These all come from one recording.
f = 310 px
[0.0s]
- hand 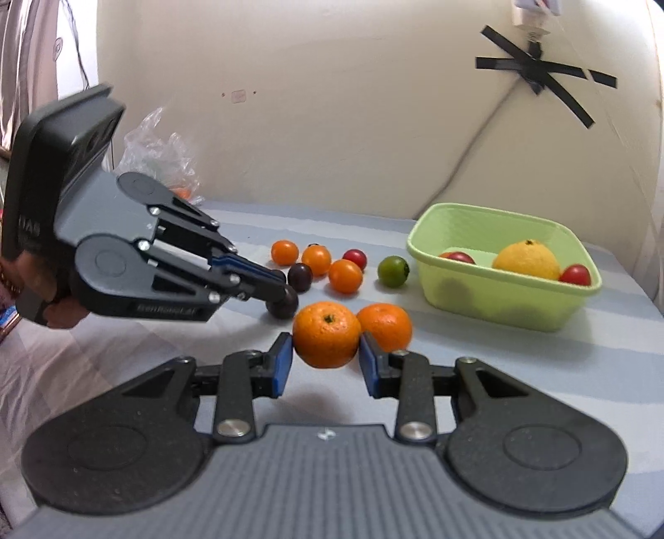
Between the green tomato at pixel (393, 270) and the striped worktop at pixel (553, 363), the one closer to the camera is the striped worktop.
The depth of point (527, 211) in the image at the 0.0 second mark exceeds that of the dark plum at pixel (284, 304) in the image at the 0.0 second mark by 15.8 centimetres.
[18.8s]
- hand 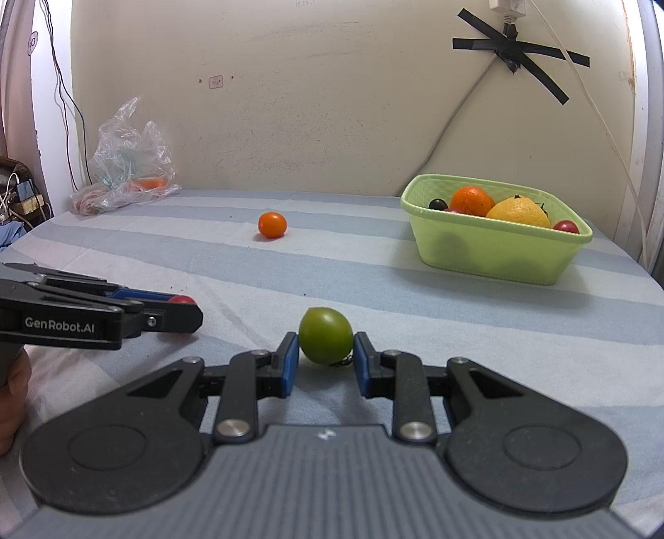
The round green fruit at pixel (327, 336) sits 13.8 centimetres from the camera.
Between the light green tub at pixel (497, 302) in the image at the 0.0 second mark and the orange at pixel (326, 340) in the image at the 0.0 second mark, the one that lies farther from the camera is the light green tub.
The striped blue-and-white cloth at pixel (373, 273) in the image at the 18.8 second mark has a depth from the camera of 25.3 centimetres.
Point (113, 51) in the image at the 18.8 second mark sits 50.6 centimetres from the camera.
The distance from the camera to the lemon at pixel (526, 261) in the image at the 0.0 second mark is 20.8 centimetres.
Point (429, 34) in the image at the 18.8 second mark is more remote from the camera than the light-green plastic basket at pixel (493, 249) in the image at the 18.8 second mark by 13.6 centimetres.
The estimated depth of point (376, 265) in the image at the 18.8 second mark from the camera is 26.7 centimetres.
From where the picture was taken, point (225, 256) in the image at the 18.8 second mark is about 29.8 centimetres away.
